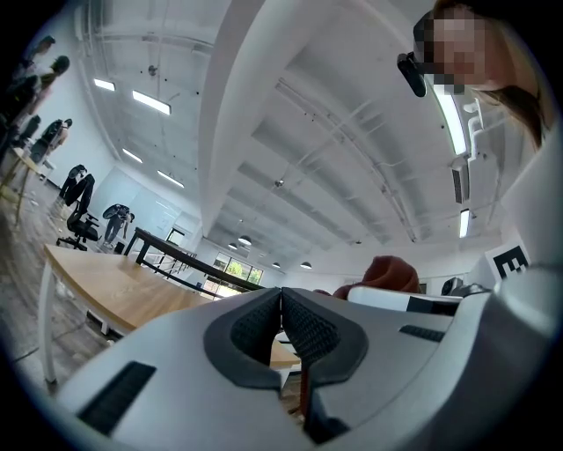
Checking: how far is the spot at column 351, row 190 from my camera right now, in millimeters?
From the viewpoint of this photo, the spot at column 351, row 190 is 3246 mm away.
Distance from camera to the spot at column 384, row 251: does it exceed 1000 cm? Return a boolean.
false
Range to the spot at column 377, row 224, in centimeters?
The z-distance from the camera to the spot at column 377, row 224 is 391.3 cm.
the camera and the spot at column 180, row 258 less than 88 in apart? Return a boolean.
true
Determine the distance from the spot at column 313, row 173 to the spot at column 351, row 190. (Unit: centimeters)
The Euclidean distance from the spot at column 313, row 173 to the spot at column 351, row 190 measures 110.6 cm.
